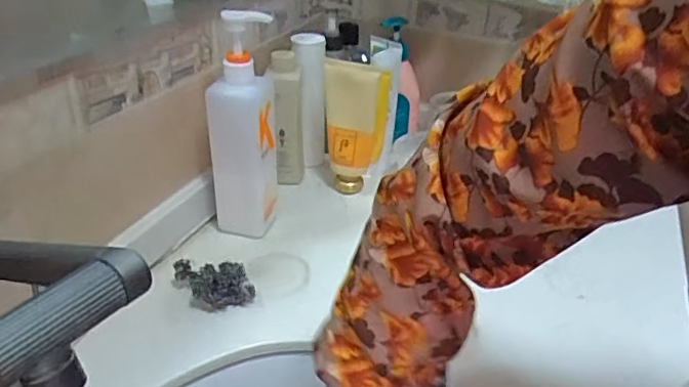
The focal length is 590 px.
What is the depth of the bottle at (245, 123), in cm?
64.9
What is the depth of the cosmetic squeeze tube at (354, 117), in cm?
76.0
